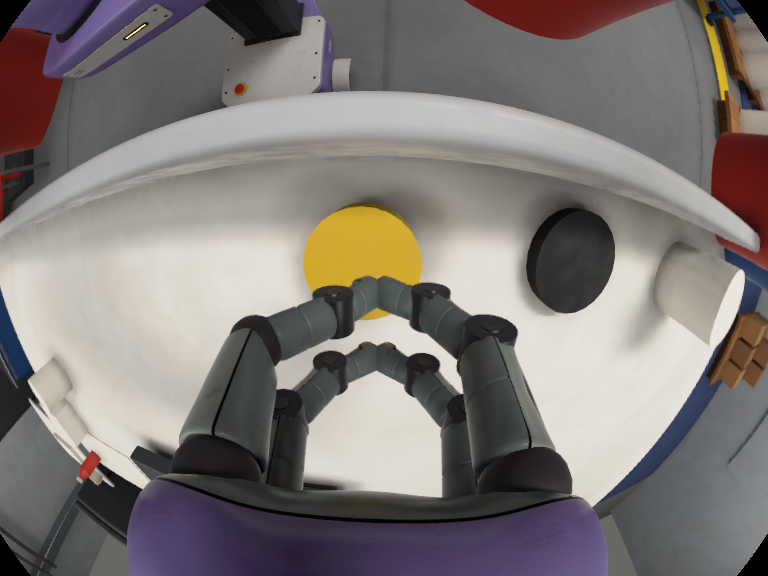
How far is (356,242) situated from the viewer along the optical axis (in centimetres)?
21.4

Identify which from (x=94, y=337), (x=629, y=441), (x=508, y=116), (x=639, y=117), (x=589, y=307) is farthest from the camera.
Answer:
(x=639, y=117)

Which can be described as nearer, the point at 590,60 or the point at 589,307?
the point at 589,307

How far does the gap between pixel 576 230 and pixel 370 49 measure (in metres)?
1.01

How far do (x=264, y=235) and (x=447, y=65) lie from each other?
1006 mm

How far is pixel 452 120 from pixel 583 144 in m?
0.08

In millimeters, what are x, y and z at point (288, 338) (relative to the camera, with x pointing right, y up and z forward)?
(-30, -16, 82)

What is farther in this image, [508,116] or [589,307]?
[589,307]

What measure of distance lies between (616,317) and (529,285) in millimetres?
183

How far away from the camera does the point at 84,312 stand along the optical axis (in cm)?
30.1

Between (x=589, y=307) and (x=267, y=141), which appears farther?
(x=589, y=307)

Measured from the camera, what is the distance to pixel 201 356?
1.057ft

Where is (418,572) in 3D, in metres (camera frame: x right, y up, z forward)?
(0.004, -0.029, 0.017)

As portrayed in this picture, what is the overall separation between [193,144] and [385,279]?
136 mm

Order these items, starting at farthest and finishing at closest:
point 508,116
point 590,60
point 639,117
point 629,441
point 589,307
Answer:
point 639,117 > point 590,60 > point 629,441 > point 589,307 > point 508,116

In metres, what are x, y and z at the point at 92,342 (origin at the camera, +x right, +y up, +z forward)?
(-0.604, -0.113, 0.329)

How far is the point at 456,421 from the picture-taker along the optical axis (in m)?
0.09

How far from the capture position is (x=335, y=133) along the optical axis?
0.12 metres

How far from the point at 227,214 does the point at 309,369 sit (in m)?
0.21

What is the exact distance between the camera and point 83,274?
271 millimetres

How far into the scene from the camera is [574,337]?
1.016 feet

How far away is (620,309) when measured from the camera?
11.59 inches

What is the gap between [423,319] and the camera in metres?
0.10
